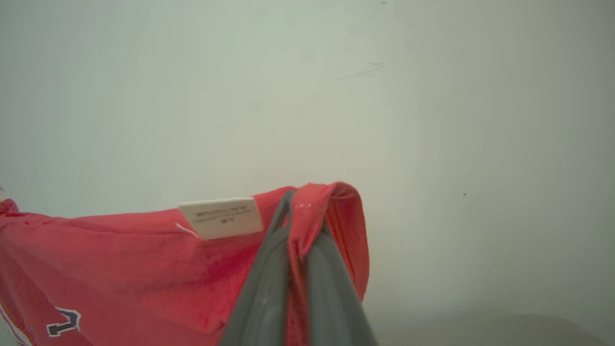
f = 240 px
Compute the depth of pixel 461,126 in camera coordinates. I need it in metres.
Looking through the camera, pixel 461,126 is about 0.438 m away.

I'd like to know the distance between pixel 452,301 and pixel 378,136. I need it in metres.
As the crow flies, pixel 452,301 to pixel 378,136 is 0.444 m.

Is pixel 405,230 nearer the camera than pixel 393,93, or is it the reverse?
Of pixel 405,230 and pixel 393,93, the shallower in depth is pixel 393,93.

Under 0.6 m from the camera, pixel 378,136? (yes/no)
Yes.

pixel 446,275 further than 0.3 m from cam
(yes/no)
Yes.

How far is pixel 452,301 from me, looking through this camera (metres)?
The picture puts pixel 452,301 at a depth of 0.561 m.

